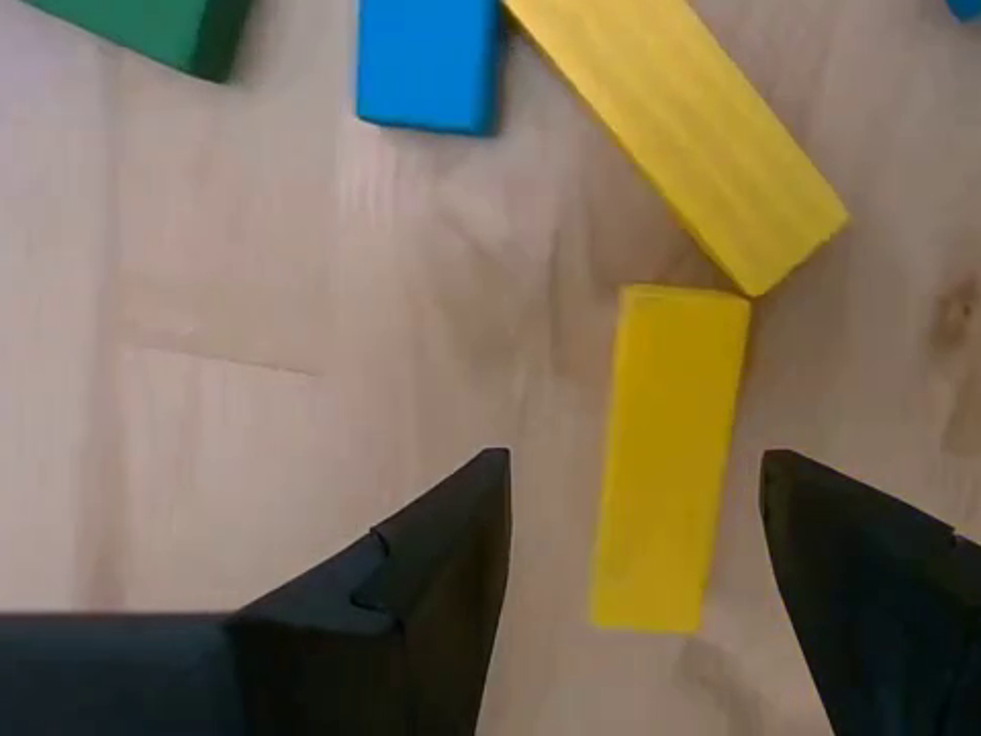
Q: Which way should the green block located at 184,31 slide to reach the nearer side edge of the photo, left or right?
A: left
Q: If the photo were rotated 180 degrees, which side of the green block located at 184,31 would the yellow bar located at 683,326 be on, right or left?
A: left
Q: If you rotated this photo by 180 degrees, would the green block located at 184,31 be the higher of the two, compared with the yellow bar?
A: no
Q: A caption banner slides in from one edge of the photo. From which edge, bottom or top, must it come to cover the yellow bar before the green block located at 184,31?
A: bottom
